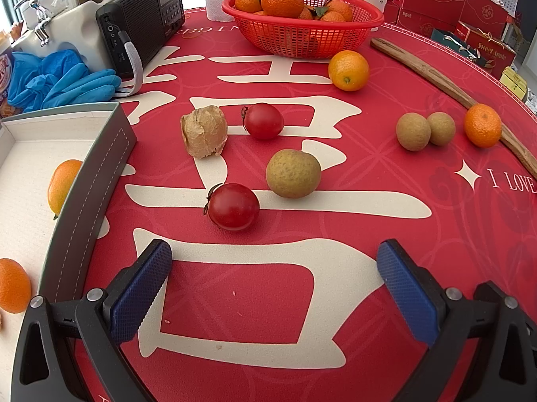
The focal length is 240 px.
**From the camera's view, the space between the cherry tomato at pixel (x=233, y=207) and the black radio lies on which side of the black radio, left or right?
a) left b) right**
b)

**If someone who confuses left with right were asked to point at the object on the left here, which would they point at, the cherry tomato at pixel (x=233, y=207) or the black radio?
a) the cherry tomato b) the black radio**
a)

